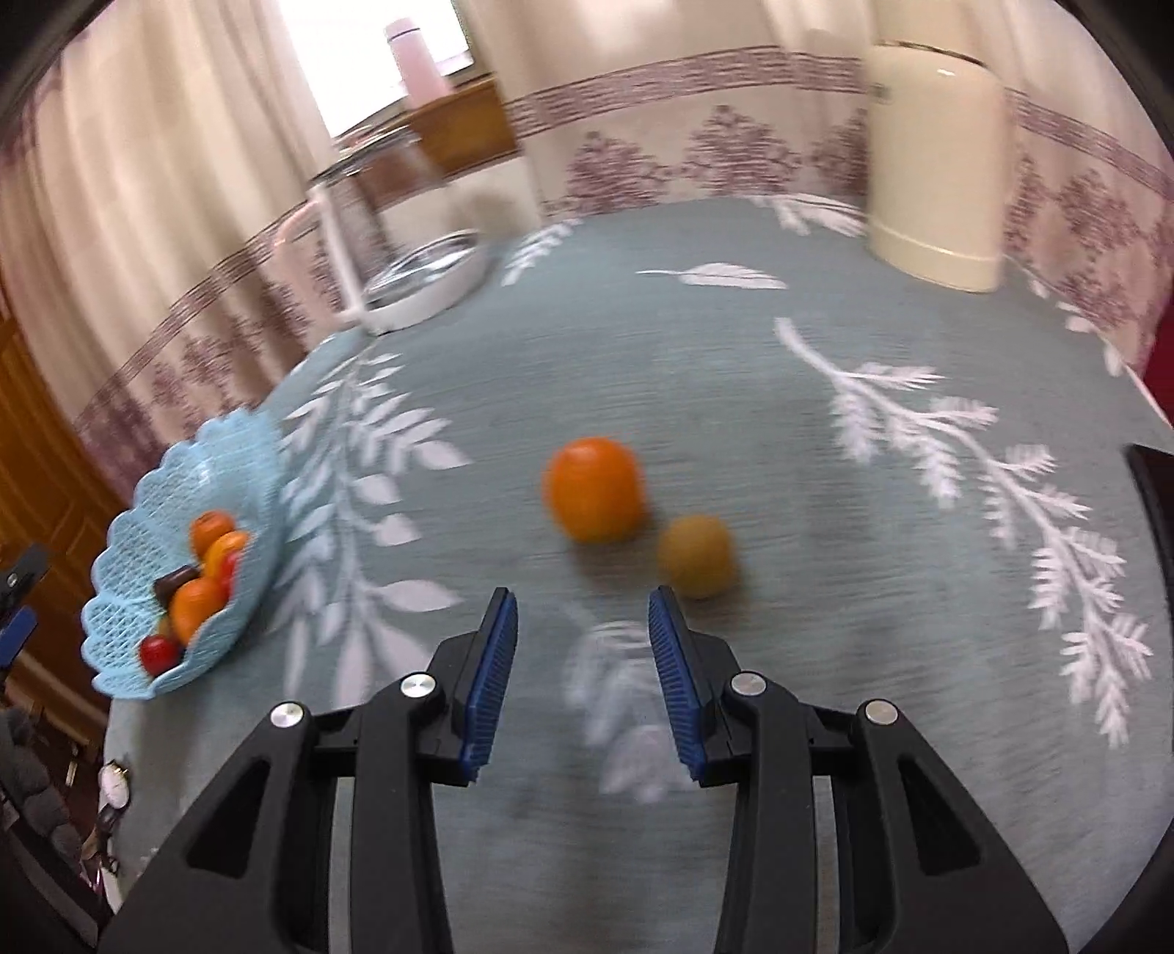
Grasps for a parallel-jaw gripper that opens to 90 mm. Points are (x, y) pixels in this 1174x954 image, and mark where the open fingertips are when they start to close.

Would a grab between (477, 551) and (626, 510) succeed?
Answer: No

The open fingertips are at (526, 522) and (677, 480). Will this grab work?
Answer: Yes

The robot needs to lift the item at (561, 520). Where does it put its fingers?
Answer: [[533, 534], [669, 477]]

